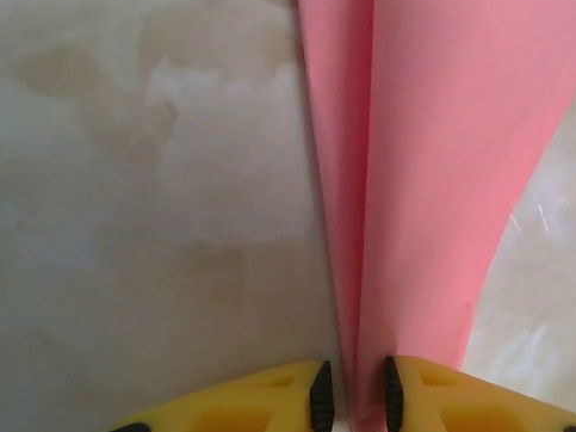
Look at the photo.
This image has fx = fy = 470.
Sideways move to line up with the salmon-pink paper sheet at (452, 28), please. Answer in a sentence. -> The side offset from the fingertips to the salmon-pink paper sheet works out to 0.017 m right.
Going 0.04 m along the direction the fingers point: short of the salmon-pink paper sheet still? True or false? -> False.
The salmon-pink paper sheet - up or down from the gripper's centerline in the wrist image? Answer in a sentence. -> In my own camera frame, to point at the salmon-pink paper sheet I have to go up.
